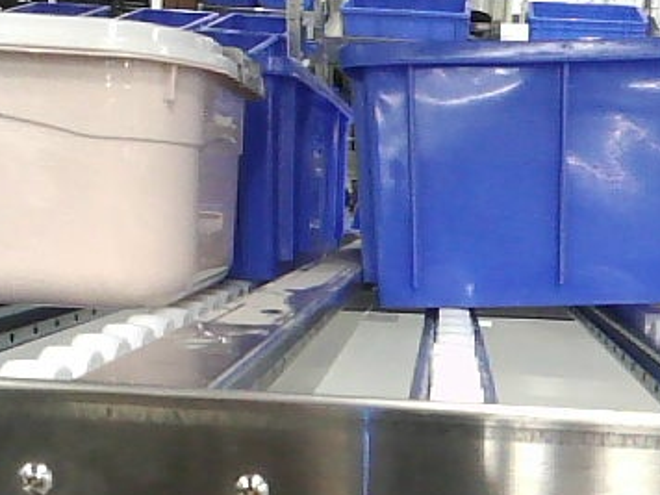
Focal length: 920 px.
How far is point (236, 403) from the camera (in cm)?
23.6
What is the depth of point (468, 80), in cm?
58.3
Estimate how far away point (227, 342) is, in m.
0.41
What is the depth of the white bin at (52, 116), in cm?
47.3
